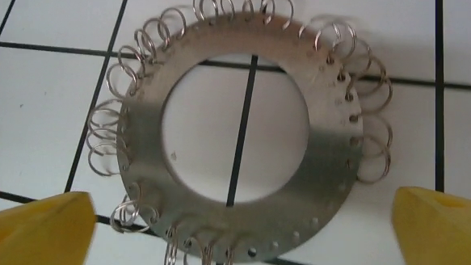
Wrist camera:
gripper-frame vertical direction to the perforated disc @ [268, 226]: down
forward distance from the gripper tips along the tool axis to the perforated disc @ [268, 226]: 1.7in
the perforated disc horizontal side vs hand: right
